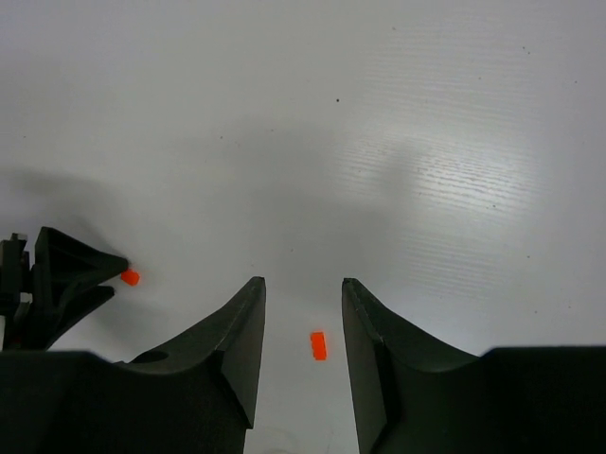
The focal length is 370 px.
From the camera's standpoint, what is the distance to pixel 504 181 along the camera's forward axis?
0.285 meters

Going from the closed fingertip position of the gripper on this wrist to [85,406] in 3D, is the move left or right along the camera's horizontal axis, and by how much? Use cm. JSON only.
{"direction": "left", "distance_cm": 1.9}

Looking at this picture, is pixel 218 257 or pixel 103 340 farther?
pixel 103 340

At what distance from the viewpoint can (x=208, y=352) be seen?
0.077 m

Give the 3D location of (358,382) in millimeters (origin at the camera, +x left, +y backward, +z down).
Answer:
(-14, -105, 43)

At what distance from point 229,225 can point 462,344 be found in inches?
8.93

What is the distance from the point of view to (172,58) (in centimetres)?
32.8

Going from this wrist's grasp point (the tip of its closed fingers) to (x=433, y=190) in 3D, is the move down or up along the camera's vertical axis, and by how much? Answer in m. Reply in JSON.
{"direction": "up", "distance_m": 0.054}

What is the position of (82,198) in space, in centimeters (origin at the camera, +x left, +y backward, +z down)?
(22.8, -37.1, -3.4)

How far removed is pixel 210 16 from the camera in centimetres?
31.5

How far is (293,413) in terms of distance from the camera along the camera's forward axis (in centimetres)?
35.6

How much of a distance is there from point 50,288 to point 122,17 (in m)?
0.244

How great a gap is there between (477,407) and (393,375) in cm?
2.5

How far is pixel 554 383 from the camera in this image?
0.032 metres

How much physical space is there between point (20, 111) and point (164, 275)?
0.223 m

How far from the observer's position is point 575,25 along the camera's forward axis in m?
0.260

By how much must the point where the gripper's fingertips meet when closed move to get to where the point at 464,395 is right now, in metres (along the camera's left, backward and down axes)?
(-0.021, 0.106, -0.003)

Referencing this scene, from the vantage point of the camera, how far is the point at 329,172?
0.313 metres

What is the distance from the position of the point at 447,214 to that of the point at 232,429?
0.256 m

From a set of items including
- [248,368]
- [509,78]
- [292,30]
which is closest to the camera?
[248,368]

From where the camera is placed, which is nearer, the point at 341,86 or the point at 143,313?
the point at 341,86

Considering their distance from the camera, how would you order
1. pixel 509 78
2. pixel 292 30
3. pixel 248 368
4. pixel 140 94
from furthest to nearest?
pixel 140 94 → pixel 292 30 → pixel 509 78 → pixel 248 368

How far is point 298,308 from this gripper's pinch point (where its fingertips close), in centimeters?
19.6

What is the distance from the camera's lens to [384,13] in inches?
11.24

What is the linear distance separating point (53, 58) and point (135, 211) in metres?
0.167

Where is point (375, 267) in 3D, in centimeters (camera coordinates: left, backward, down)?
(-5.6, -31.7, 3.0)
